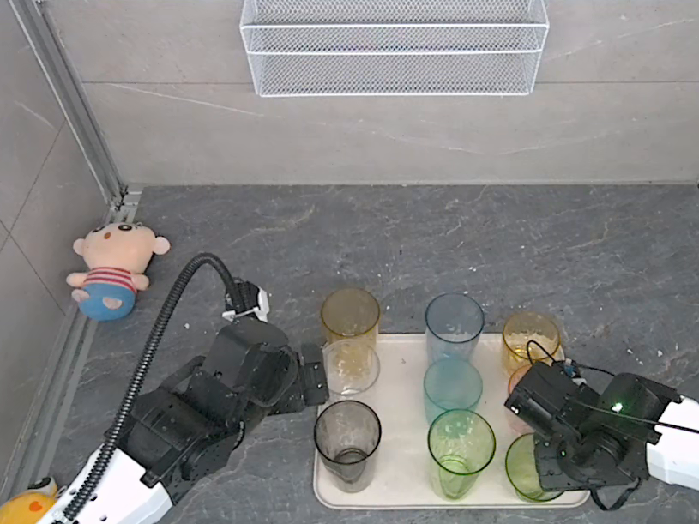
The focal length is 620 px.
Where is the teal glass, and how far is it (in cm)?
(448, 384), 96.3 cm
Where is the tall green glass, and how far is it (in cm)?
(454, 447), 76.2 cm
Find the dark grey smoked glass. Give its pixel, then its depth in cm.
(356, 425), 76.7 cm
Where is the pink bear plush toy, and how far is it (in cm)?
(117, 256), 103.8 cm
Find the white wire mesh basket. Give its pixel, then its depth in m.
(486, 44), 0.905 m
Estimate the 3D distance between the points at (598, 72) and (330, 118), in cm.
47.8
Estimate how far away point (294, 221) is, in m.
1.18
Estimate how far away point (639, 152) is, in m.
1.21
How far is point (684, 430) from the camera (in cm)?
53.1
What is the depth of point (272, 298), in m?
1.07
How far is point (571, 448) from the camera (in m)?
0.64
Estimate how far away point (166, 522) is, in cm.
83.5
